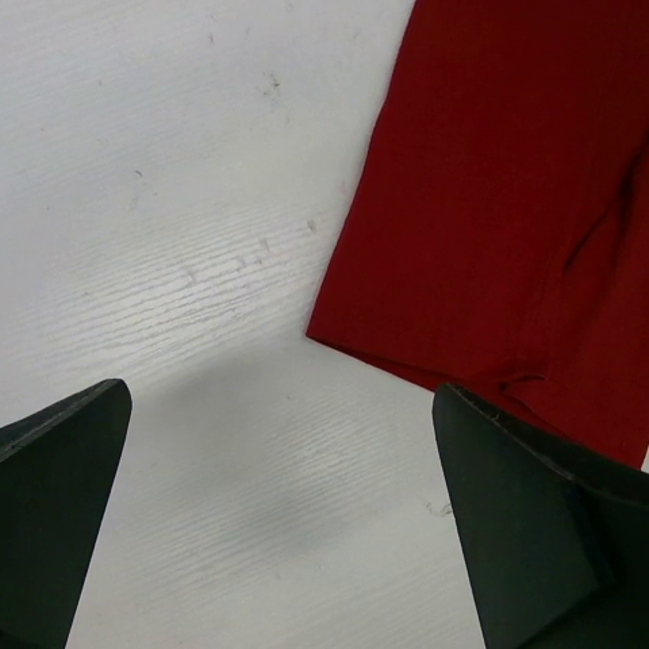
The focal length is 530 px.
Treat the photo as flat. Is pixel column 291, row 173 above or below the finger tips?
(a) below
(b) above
b
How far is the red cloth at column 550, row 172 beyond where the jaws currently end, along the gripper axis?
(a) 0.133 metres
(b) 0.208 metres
b
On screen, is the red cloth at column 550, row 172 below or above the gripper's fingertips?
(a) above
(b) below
a
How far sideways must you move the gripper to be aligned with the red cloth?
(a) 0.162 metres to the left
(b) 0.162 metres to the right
b
